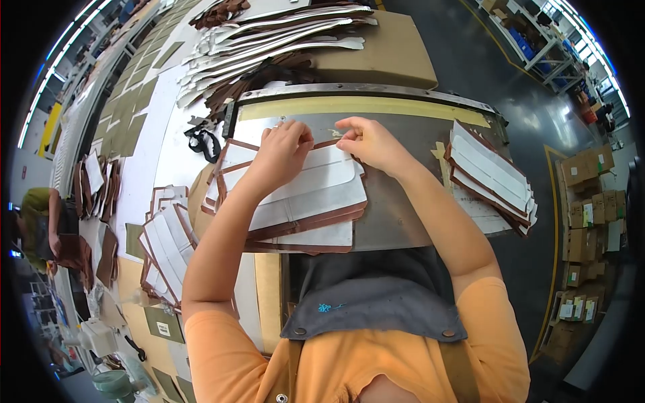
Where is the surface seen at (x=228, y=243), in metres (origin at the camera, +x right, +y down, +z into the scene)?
(-0.125, 0.044, 0.240)

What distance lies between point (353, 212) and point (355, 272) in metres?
0.227

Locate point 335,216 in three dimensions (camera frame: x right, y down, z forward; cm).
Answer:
(1.3, 1.2, 31.2)

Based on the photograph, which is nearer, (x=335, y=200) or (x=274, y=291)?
(x=335, y=200)

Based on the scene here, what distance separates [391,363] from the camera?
16.4 cm

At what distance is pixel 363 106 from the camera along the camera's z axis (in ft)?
1.132

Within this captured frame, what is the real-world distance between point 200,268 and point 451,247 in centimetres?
34.5

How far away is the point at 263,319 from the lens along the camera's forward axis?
417mm

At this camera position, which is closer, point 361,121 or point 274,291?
point 361,121

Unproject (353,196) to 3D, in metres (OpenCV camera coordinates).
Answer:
(0.039, -0.019, 0.312)

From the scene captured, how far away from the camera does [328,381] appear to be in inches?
5.90

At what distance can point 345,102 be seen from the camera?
346mm

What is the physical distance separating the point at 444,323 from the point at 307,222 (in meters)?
0.237

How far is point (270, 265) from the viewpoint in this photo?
0.430 m

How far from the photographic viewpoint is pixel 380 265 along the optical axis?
50.5 centimetres

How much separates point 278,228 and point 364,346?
0.210 metres

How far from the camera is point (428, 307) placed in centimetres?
21.1

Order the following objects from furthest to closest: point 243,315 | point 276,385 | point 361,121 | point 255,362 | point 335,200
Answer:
1. point 243,315
2. point 335,200
3. point 361,121
4. point 255,362
5. point 276,385

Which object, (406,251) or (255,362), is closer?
(255,362)

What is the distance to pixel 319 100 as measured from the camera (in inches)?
13.74

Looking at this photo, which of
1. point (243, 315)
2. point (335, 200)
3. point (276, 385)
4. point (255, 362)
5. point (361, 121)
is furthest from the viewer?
point (243, 315)

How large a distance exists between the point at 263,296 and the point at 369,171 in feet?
1.148

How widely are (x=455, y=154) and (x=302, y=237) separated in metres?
0.290
